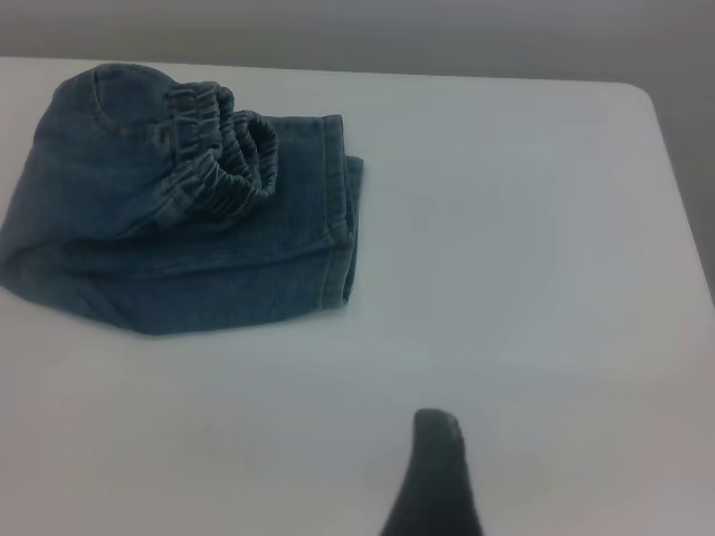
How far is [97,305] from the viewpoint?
1.791 ft

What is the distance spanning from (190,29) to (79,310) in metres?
0.426

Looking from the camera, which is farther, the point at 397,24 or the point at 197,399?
the point at 397,24

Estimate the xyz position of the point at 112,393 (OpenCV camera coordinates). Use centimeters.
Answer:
(-17.9, 9.0, 51.3)

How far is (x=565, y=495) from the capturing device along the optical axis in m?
0.464

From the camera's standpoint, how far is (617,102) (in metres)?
0.726

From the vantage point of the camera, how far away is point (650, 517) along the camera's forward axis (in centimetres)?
45.4

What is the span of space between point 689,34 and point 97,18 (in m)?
0.689

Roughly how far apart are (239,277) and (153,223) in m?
0.081

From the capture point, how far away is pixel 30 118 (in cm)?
71.2

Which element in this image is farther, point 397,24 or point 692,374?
point 397,24

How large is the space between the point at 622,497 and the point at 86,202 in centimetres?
45.6

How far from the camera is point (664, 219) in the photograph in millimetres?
622

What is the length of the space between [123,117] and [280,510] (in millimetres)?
358

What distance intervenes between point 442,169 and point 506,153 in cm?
6.8

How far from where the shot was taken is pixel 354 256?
1.949ft

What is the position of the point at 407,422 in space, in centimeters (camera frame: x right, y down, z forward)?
(4.0, 10.9, 49.6)

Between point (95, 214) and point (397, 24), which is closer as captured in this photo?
point (95, 214)

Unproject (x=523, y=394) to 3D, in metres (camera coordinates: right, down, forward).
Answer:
(0.128, 0.091, 0.511)

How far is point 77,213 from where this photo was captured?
54.6cm

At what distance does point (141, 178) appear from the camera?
0.557 m
